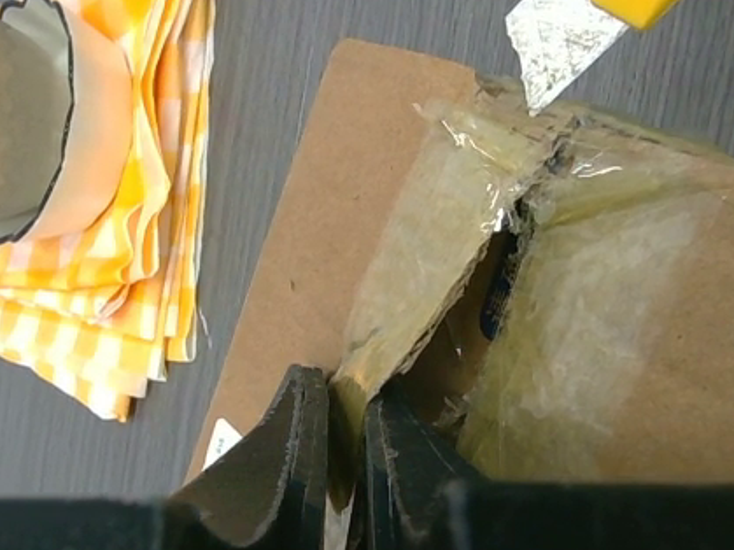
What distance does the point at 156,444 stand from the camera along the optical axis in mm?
355

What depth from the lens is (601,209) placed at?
0.106 meters

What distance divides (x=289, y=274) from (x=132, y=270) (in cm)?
20.0

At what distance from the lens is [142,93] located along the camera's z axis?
1.121 feet

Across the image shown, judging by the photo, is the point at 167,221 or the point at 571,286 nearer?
the point at 571,286

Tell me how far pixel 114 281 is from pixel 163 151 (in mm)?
70

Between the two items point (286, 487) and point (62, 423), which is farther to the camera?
point (62, 423)

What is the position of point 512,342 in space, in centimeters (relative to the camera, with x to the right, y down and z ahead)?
(2.4, 1.1, 11.4)

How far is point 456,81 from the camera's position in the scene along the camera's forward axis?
5.07 inches

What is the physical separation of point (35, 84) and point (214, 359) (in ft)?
0.544

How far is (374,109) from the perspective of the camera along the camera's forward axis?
146mm

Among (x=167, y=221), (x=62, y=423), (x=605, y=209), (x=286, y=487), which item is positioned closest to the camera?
(x=286, y=487)

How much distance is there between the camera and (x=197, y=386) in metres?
0.337

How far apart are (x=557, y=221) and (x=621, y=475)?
0.040 metres

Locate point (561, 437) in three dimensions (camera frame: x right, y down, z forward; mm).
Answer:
(30, 25, 106)

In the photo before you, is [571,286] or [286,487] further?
[571,286]

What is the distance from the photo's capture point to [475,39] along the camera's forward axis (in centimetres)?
24.9

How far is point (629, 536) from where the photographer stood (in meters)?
0.033

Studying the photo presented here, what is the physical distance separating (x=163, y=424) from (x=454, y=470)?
294mm

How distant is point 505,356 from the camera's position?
0.114 metres

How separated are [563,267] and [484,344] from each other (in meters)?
0.019

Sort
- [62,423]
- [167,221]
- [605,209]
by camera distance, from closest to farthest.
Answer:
[605,209], [167,221], [62,423]

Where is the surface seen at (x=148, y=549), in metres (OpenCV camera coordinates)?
(-0.010, 0.013, 0.032)
